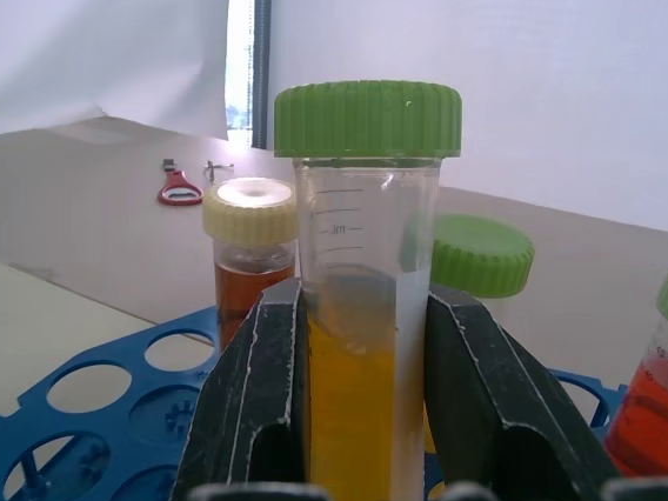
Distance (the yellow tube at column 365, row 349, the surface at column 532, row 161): 789 mm
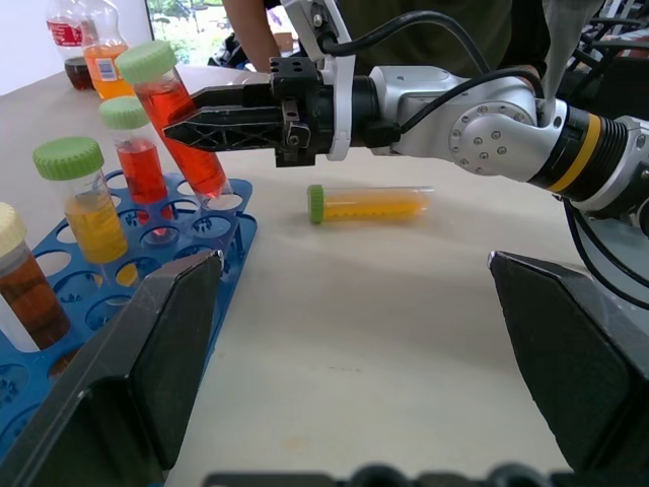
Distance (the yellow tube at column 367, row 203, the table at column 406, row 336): 142 mm
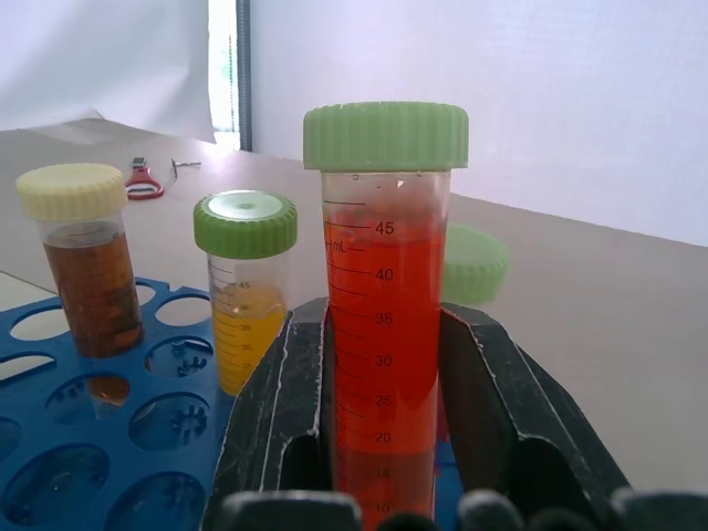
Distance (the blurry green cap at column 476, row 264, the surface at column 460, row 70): 721 mm
